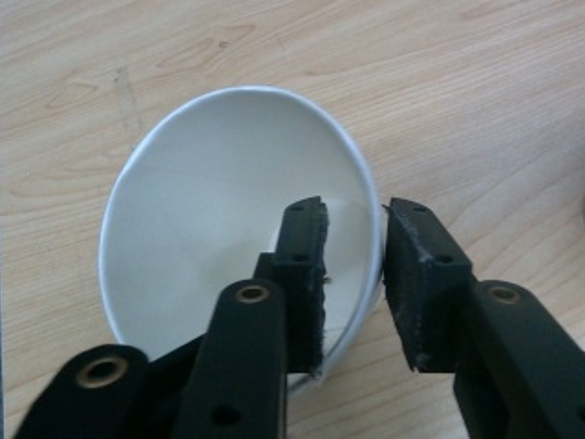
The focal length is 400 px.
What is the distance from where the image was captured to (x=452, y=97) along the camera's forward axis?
7.52 inches

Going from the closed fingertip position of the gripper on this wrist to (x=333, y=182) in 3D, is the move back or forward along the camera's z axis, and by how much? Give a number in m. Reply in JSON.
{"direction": "forward", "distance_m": 0.022}

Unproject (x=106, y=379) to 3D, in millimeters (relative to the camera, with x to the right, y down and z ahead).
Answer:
(-27, 23, 59)

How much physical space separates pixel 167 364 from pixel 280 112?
0.254ft

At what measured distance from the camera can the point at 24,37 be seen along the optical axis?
0.271 meters

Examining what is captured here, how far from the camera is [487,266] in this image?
15.6cm

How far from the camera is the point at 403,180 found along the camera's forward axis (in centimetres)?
17.9

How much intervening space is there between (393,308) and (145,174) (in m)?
0.086

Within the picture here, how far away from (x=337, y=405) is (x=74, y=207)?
0.160 meters

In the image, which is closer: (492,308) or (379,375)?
(492,308)

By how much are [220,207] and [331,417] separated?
0.088 metres

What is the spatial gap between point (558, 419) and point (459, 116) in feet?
0.549

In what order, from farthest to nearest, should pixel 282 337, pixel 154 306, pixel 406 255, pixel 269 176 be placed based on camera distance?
pixel 269 176 → pixel 154 306 → pixel 406 255 → pixel 282 337

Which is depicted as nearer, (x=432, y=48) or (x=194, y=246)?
(x=194, y=246)

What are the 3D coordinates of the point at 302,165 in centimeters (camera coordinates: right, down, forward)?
(0.4, -1.9, 13.7)

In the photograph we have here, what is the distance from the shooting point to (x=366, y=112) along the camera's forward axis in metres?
0.197

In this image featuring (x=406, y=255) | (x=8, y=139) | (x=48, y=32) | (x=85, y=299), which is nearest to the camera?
(x=406, y=255)

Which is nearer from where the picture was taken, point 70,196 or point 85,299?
point 85,299

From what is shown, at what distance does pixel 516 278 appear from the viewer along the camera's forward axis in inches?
5.98

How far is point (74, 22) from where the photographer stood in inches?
10.59

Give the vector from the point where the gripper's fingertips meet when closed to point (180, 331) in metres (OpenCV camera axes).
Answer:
(-0.052, 0.027, 0.013)

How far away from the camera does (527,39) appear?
0.196 metres

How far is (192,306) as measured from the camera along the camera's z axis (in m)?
0.137

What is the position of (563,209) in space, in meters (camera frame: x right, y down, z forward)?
(0.114, -0.004, 0.159)

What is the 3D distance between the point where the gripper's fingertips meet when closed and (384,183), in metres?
0.076

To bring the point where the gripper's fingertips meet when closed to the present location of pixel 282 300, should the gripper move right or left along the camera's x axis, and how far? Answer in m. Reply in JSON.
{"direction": "left", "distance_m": 0.019}
